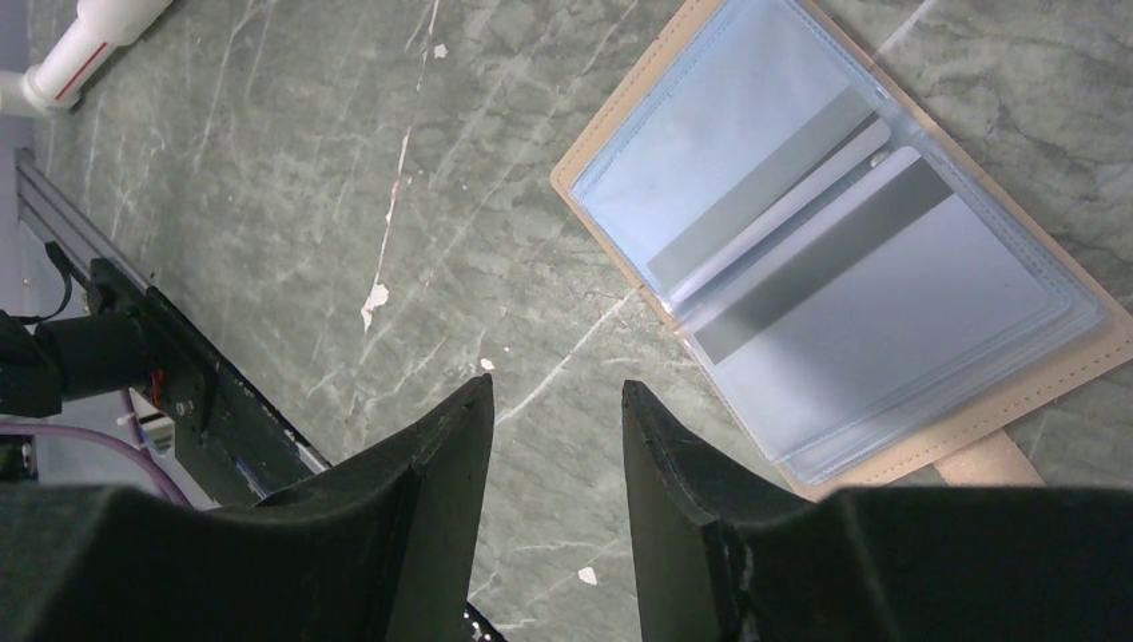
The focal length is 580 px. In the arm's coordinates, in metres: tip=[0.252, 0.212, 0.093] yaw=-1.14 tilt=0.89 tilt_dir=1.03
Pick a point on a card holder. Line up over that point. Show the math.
Card holder: at (863, 294)
Where the gripper would land: (674, 342)
Offset right in the picture ≈ 0.060 m
Offset up in the picture ≈ 0.022 m
Picture right, in the arm's axes = (cos(yaw), sin(yaw)) = (cos(-1.14), sin(-1.14)) = (0.418, -0.909)
Picture up, in the arm's axes = (-sin(yaw), cos(yaw)) = (0.909, 0.418)
Move = offset right × picture right + offset up × picture up = 0.060 × (0.418, -0.909) + 0.022 × (0.909, 0.418) = (0.045, -0.045) m
Target = tip + move = (0.252, 0.212) + (0.045, -0.045) = (0.297, 0.167) m
Distance to move = √(0.045² + (-0.045)²) = 0.064 m
Already lined up (within 0.02 m)? 0.064 ≥ 0.02, so no
